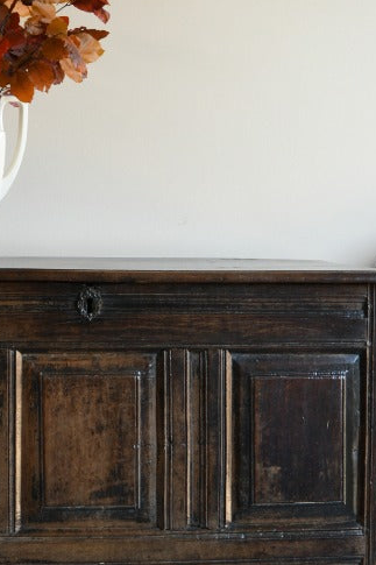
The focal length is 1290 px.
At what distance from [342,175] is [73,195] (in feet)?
2.16

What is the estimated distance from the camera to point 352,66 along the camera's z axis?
10.3 ft

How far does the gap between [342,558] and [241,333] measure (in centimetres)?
49

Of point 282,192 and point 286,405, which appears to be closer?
point 286,405

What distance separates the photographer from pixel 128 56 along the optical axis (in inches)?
119

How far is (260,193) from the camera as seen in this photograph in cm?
310

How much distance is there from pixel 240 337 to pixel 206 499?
324 mm

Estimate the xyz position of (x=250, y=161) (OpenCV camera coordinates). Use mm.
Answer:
(150, -290, 3096)

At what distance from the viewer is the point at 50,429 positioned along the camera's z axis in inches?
97.2

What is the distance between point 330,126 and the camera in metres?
3.13

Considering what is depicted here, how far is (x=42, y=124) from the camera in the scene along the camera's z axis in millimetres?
2994

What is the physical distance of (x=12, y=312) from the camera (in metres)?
2.45

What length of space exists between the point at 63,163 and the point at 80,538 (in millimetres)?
943

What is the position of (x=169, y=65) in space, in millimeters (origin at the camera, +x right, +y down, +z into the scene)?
(-44, -514, 3051)

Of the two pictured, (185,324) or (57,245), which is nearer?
(185,324)

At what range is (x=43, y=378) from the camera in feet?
8.09

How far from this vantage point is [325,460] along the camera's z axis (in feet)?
8.46

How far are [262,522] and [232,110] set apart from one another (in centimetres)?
103

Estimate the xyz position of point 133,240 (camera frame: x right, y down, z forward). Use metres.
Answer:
(-0.13, -0.10, 3.05)

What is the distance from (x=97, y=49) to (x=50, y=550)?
3.34 feet

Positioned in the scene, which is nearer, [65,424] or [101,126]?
[65,424]
